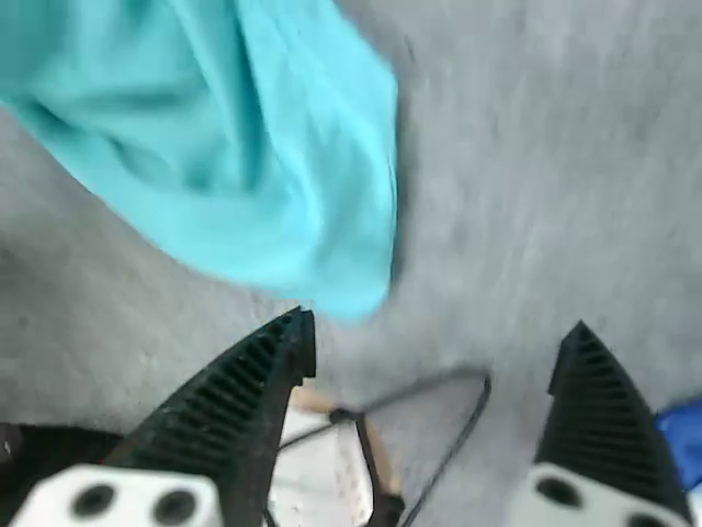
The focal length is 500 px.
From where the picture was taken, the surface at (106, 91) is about 204 millimetres away.
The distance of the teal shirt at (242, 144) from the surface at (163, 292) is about 82 millimetres.
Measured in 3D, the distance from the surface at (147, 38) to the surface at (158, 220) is 74 millimetres.
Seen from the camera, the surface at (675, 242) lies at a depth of 220 millimetres.
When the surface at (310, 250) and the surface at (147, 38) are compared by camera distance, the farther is the surface at (310, 250).
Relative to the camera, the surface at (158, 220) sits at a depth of 224 millimetres.
